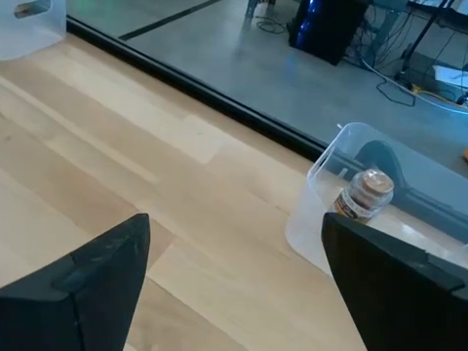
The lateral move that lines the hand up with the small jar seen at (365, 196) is 13.7 cm to the right.
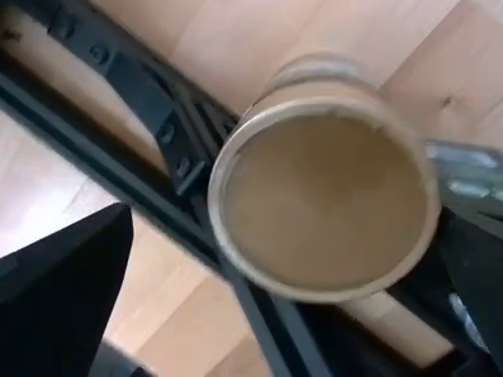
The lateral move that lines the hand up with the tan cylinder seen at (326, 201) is 1.2 cm to the right.
